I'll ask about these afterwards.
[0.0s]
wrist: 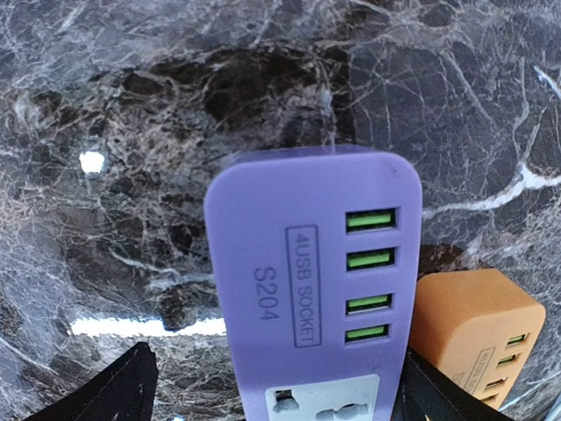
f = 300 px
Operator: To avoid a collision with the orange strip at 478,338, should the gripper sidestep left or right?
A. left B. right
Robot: A. left
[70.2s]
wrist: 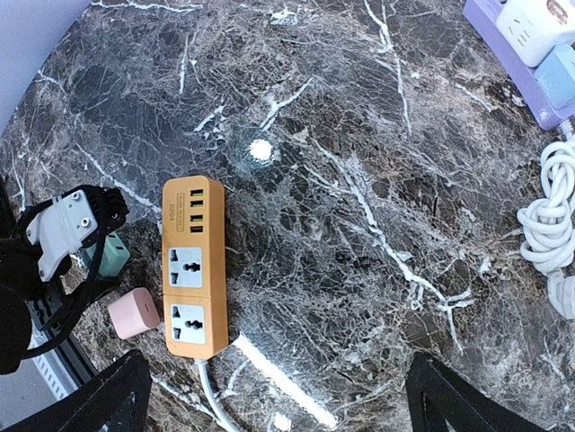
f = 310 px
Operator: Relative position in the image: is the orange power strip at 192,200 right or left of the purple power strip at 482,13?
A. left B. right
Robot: A. left
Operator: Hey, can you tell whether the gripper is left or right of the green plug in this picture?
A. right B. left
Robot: A. right
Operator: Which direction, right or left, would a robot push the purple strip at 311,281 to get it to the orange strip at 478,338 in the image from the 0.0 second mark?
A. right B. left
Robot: A. right
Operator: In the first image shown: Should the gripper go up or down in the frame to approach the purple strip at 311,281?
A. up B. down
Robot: A. up
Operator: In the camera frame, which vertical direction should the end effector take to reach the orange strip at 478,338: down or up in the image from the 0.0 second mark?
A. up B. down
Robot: A. up
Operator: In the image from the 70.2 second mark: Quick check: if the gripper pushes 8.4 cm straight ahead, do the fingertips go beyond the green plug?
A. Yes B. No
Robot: B. No
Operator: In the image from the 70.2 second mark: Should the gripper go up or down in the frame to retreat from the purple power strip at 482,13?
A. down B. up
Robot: A. down
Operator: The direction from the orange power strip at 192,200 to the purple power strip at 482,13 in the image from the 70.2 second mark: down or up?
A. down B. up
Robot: B. up
